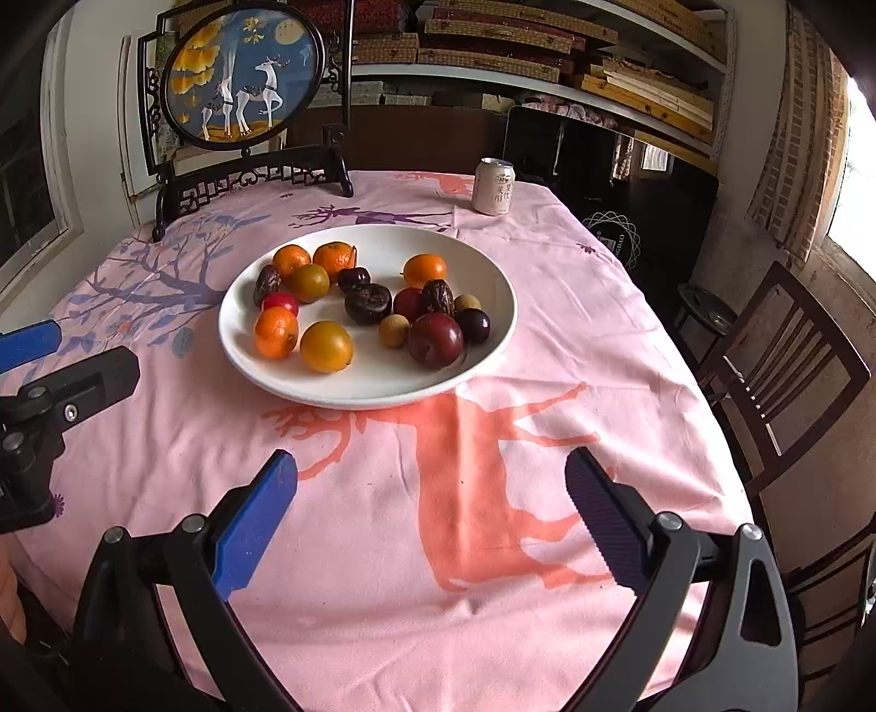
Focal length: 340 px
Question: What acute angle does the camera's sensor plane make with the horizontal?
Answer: 45 deg

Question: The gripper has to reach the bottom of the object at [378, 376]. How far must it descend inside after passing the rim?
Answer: 3.1 centimetres

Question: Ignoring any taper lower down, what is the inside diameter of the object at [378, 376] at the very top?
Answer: 24.0 centimetres

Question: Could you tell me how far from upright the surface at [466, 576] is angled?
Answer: 90 deg

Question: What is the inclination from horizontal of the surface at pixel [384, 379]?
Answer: 3 deg

